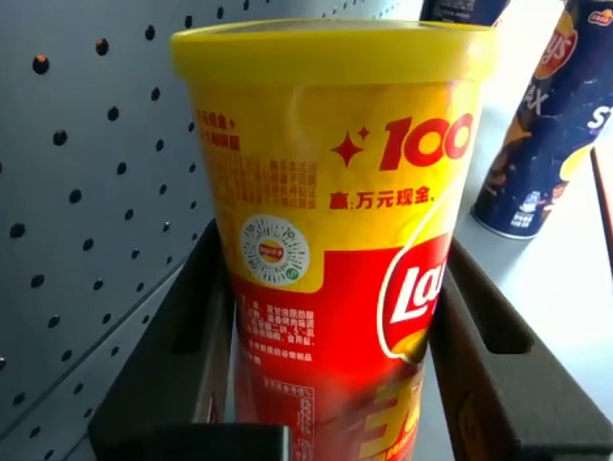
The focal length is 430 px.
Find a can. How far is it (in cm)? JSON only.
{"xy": [608, 31], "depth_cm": 29.2}
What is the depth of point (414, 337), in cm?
9.0
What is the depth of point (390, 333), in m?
0.09
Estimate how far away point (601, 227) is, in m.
0.45
